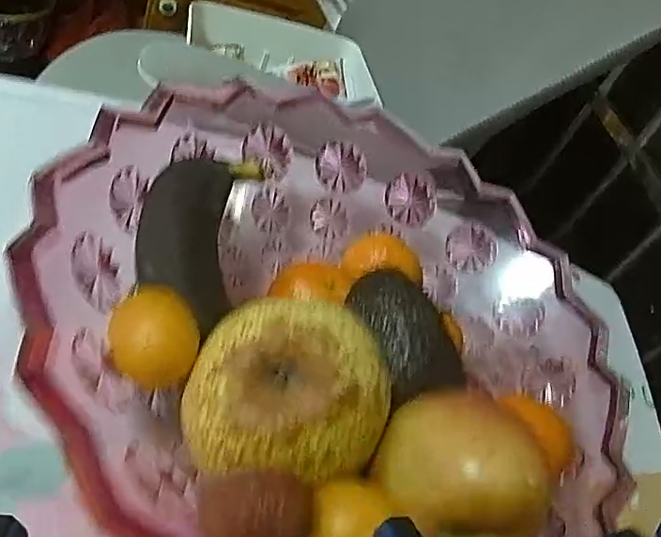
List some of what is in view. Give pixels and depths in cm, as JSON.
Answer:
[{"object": "small orange", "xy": [343, 535], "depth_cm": 15.2}, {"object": "pink bowl", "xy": [84, 343], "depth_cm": 17.1}, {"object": "yellow pear", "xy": [284, 391], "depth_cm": 16.7}, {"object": "wrinkled brown fruit", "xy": [255, 513], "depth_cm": 13.9}]

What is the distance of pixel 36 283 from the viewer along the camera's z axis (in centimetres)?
15.5

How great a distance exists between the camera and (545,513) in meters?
0.168

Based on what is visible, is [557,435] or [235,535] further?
[557,435]

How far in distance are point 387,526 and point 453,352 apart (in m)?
0.127

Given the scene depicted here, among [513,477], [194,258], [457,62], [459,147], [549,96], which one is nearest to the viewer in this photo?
[513,477]

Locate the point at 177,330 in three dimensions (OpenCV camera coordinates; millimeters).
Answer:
(-48, 19, 178)

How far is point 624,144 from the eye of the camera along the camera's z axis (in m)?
0.652

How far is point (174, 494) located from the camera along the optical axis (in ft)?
0.520

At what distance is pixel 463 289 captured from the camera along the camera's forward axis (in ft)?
1.018

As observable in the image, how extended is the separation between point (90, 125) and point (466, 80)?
1.183 feet

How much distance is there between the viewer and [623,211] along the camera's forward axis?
637mm

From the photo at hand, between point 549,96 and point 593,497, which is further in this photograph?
point 549,96

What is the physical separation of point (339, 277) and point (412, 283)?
3.7 centimetres

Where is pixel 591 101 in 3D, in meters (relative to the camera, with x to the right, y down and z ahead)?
(0.366, -0.238, 0.722)

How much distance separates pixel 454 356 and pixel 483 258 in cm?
10.1

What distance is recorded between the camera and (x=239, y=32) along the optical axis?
2.538 ft

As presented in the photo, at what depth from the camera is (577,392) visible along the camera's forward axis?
0.865 feet
